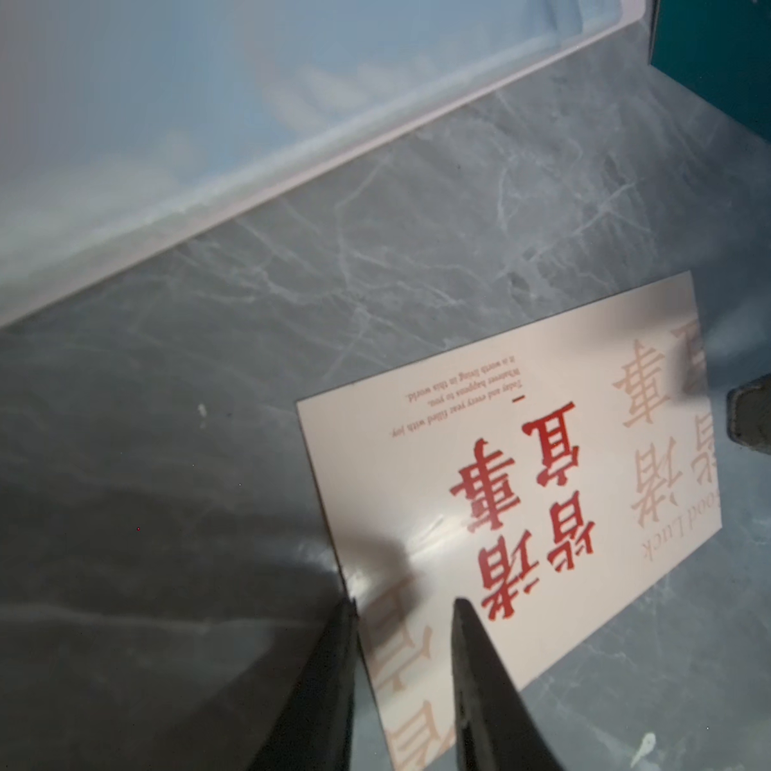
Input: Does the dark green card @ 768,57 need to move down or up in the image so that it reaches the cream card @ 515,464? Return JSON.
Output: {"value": "down"}
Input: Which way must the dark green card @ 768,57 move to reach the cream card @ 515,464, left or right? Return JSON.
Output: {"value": "left"}
